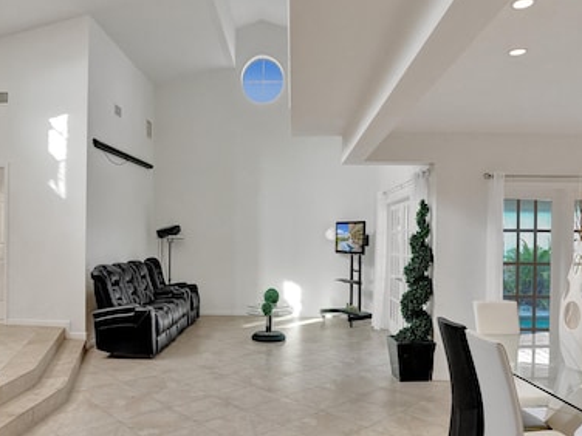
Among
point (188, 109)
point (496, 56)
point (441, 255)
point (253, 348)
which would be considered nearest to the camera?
point (496, 56)

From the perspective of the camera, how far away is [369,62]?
2960 millimetres

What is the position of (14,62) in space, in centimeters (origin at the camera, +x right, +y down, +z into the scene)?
(-323, -181, 582)

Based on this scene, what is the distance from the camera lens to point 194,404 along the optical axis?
4007 mm

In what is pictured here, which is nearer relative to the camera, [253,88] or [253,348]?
[253,348]

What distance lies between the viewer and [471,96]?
382 cm

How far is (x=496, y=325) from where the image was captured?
364cm

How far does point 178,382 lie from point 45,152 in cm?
314

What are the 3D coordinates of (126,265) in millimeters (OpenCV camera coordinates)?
(-2157, 624, 6422)

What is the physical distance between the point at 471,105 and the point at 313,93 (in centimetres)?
138

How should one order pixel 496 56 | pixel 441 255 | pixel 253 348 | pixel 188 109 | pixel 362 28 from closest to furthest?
1. pixel 362 28
2. pixel 496 56
3. pixel 441 255
4. pixel 253 348
5. pixel 188 109

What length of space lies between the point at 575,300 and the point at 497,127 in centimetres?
228

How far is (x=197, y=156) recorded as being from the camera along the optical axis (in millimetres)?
8557

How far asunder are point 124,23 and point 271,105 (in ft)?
9.75

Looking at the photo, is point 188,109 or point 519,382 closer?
point 519,382

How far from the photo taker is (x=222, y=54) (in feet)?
26.0

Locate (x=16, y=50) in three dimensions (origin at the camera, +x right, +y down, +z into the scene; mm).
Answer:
(-3215, -1953, 5838)

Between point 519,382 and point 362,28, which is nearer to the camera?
point 362,28

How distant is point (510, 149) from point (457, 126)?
2.38ft

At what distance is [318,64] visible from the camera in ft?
9.83

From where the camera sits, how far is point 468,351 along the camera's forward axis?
249 centimetres

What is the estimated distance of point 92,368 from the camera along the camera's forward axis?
5.00 m

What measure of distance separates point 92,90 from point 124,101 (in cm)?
123
